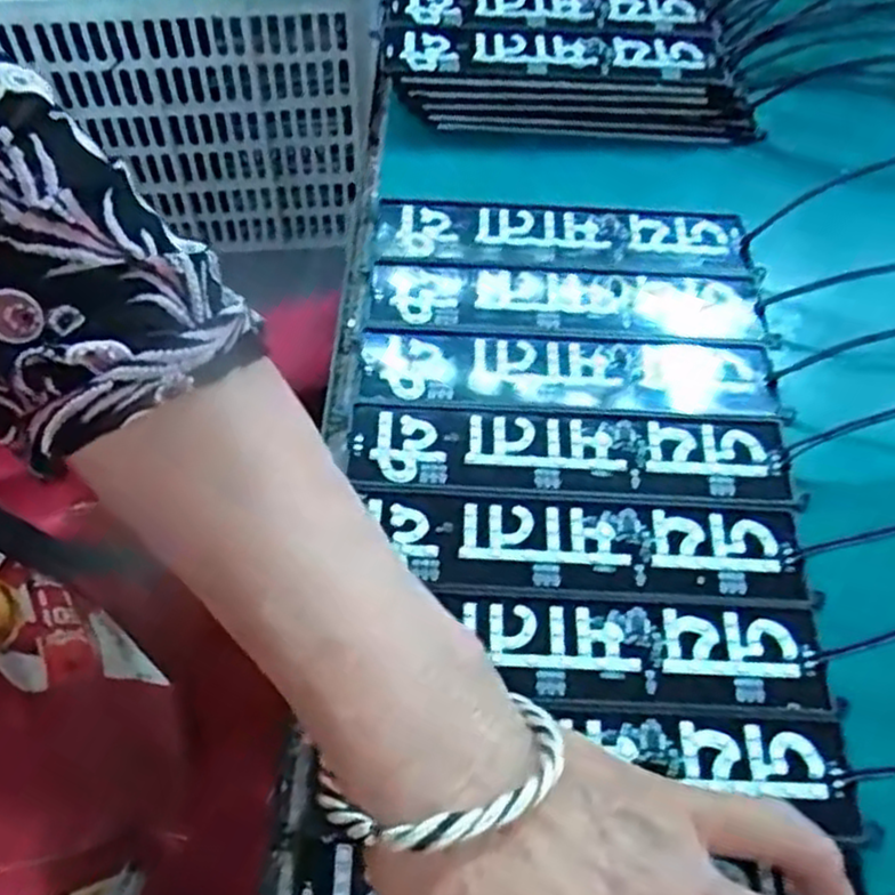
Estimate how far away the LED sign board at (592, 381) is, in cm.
36.3
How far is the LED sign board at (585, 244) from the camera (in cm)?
39.6
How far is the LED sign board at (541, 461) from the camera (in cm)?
33.7
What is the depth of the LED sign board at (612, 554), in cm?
31.7
